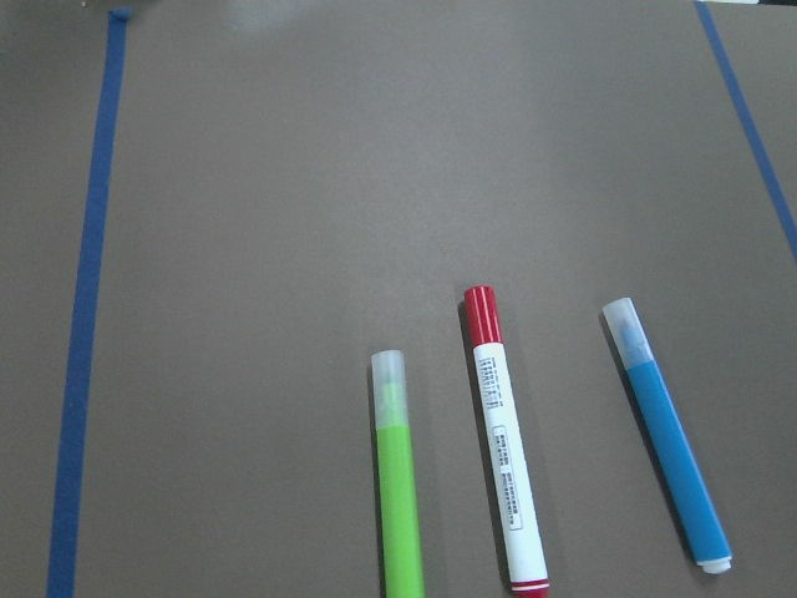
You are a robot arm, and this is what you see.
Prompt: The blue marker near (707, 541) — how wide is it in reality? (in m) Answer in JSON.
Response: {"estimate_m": 0.015}

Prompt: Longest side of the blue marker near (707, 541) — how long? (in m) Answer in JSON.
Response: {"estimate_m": 0.133}

